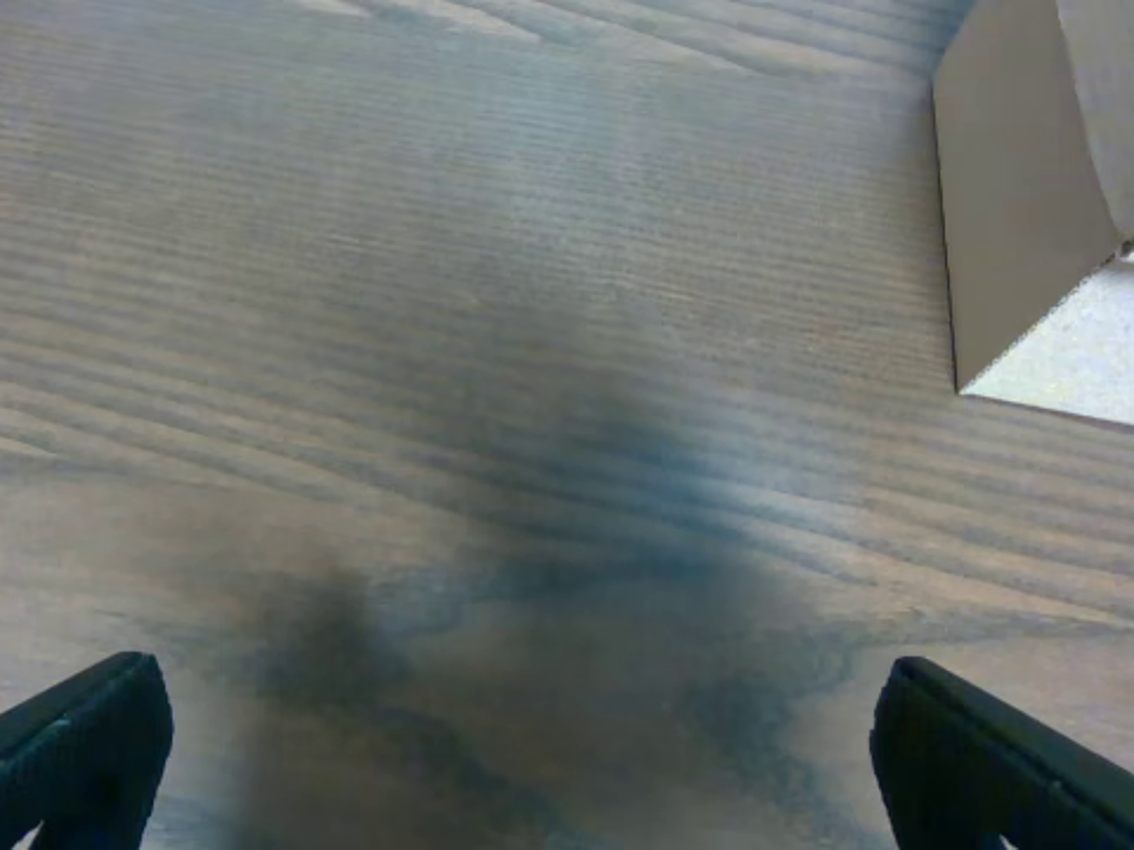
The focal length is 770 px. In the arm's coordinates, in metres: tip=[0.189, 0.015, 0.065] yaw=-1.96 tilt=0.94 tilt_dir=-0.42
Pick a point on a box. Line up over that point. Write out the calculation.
Box: pixel (1102, 93)
Where the gripper would land: (492, 752)
Error right in the picture ≈ 0.126 m
Error up in the picture ≈ 0.127 m
Picture right, in the arm's axes = (cos(yaw), sin(yaw)) = (cos(-1.96), sin(-1.96)) = (-0.379, -0.925)
Picture up, in the arm's axes = (-sin(yaw), cos(yaw)) = (0.925, -0.379)
Move = error right * picture right + error up * picture up = 0.126 * (-0.379, -0.925) + 0.127 * (0.925, -0.379) = (0.070, -0.165) m
New position = tip + move = (0.189, 0.015) + (0.070, -0.165) = (0.259, -0.150) m
Length of the move = sqrt(0.070^2 + (-0.165)^2) = 0.179 m
Lined up already (within 0.02 m)? 0.179 >= 0.02, so no
